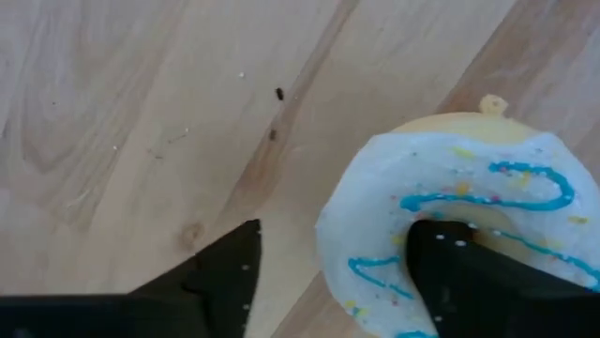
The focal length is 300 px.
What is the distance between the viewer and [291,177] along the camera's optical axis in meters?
0.121

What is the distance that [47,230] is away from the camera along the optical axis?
14.3 centimetres

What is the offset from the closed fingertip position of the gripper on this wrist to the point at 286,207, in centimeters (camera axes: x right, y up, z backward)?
(-1.7, 0.5, -1.5)

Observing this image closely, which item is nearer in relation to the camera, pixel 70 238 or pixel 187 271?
pixel 187 271

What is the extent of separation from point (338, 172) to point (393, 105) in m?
0.032

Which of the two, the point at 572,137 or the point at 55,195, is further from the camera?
the point at 55,195

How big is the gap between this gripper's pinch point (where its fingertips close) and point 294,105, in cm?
4.6

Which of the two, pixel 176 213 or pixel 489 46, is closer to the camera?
pixel 489 46

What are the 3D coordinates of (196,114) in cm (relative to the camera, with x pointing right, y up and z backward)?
(-4.1, 2.3, -11.8)

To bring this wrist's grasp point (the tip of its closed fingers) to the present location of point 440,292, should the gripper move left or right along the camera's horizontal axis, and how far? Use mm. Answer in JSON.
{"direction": "right", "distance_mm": 27}

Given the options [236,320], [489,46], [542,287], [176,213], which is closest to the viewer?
[542,287]

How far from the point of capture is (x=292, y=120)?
114mm

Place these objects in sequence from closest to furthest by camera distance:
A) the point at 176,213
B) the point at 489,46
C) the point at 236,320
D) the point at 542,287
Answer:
the point at 542,287, the point at 236,320, the point at 489,46, the point at 176,213

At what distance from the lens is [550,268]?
3.66 inches

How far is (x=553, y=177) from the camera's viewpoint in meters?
0.083

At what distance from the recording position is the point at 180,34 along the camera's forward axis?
0.363 feet

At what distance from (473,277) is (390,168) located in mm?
35

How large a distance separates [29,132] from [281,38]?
117 millimetres

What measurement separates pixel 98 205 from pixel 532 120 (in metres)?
0.177

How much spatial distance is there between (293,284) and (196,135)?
0.249 feet

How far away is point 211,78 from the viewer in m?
0.114

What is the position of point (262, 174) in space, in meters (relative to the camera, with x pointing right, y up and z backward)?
(-0.016, -0.001, -0.122)

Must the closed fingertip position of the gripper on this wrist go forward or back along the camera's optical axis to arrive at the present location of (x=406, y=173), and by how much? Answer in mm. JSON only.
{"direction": "back", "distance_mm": 21}

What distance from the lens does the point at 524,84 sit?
0.333 feet

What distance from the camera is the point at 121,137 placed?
0.411ft

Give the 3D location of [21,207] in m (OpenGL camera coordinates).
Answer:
(-0.132, -0.016, -0.141)

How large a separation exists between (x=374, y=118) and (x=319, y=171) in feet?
0.094
